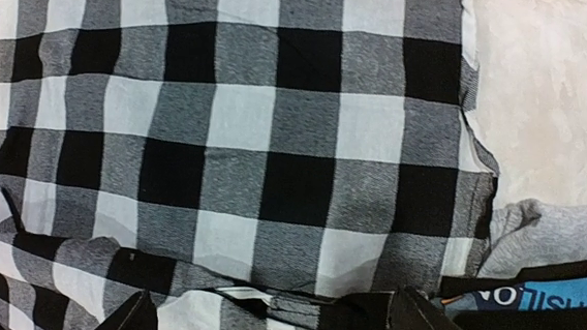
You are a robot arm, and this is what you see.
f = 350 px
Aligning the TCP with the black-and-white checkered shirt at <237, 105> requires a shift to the left.
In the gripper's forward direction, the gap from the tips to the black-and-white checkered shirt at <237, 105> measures 5.4 in.
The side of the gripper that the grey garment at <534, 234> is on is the right.
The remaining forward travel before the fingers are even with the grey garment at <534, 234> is 1.7 in.
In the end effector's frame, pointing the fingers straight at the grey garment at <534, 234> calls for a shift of 5.5 in right and 0.9 in down.
